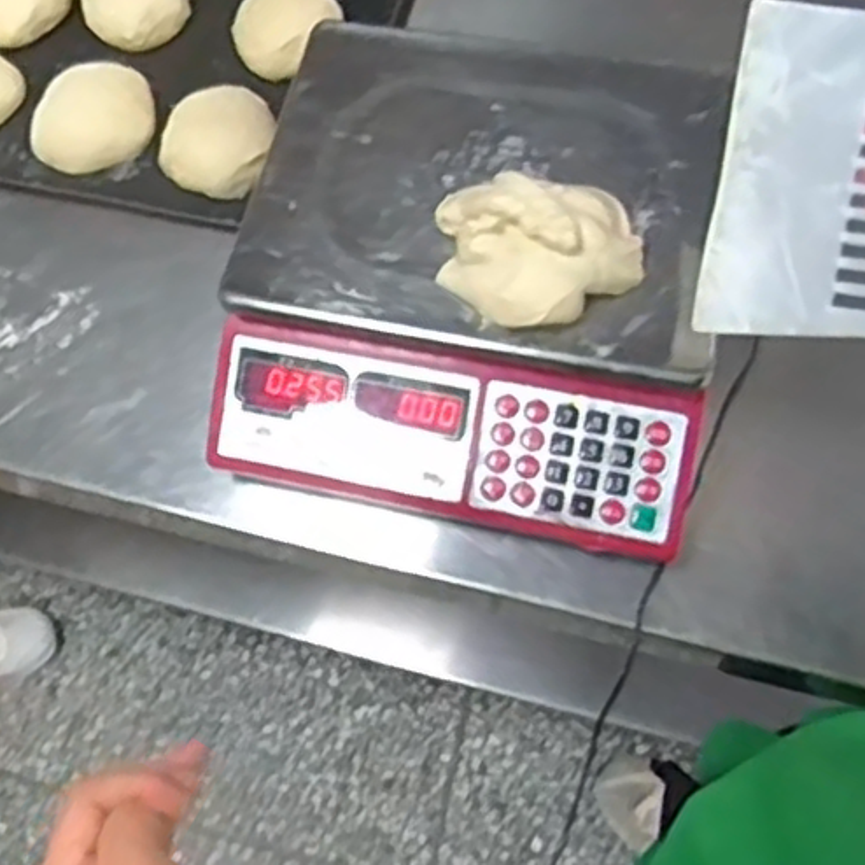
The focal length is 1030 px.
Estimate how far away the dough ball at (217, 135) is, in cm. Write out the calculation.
Opposite edges: (159, 141), (272, 140)
Physical size: about 8.6 cm
Size in pixels = sqrt((272 - 159)^2 + (141 - 140)^2) = 113 px
Depth = focal length * physical size / size in pixels = 1030 * 8.6 / 113 = 78.4 cm
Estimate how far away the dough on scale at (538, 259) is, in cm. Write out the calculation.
Opposite edges: (436, 276), (644, 275)
Physical size: about 12.1 cm
Size in pixels = sqrt((644 - 436)^2 + (276 - 275)^2) = 208 px
Depth = focal length * physical size / size in pixels = 1030 * 12.1 / 208 = 59.9 cm
